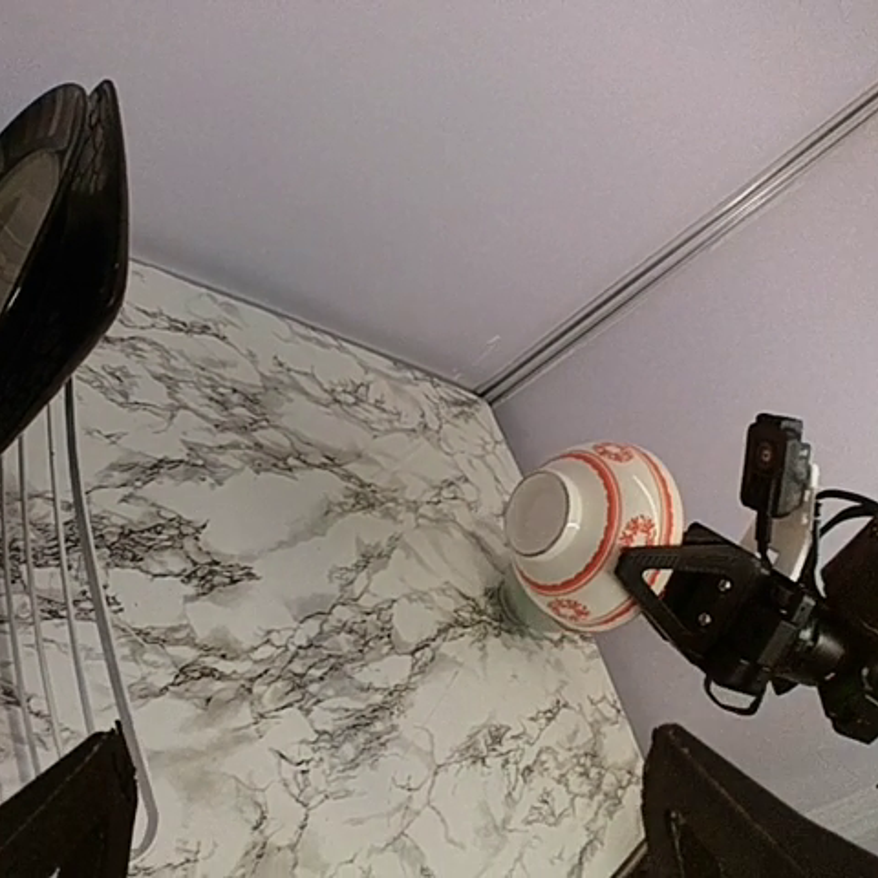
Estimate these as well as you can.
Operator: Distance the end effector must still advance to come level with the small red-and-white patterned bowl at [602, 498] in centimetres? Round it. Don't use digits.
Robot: Twenty-one centimetres
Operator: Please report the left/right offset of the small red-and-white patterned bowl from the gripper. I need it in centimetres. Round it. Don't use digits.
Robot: Eleven centimetres to the right
